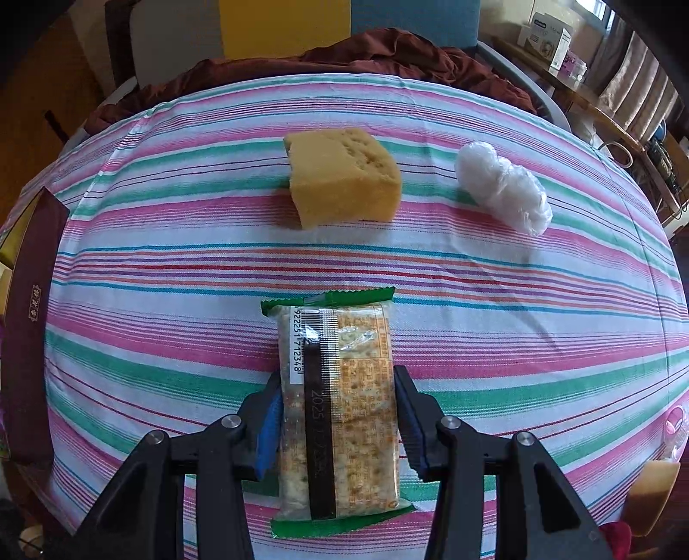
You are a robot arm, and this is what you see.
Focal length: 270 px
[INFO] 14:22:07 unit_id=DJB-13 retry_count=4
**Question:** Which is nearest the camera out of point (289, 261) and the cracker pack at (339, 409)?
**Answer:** the cracker pack at (339, 409)

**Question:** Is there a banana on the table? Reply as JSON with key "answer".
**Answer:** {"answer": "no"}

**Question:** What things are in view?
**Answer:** A pack of crackers between black gripper jaws, a yellow sponge-like block, a white crumpled plastic bundle, a striped tablecloth, a dark box and a chair.

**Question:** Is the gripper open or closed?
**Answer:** Partly open, around a pack

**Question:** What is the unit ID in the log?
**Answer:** DJB-13

